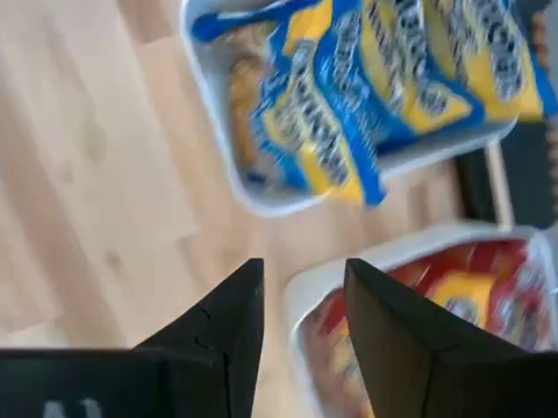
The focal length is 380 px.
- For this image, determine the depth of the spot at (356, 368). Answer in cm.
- about 25.9 centimeters
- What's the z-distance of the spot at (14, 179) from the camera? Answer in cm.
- about 27.8 centimeters
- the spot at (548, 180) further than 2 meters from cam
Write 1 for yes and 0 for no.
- 0
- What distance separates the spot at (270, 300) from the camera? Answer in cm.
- about 33.2 centimeters
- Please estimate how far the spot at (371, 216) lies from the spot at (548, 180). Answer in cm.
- about 129.2 centimeters
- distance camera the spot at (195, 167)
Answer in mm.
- about 302 millimeters
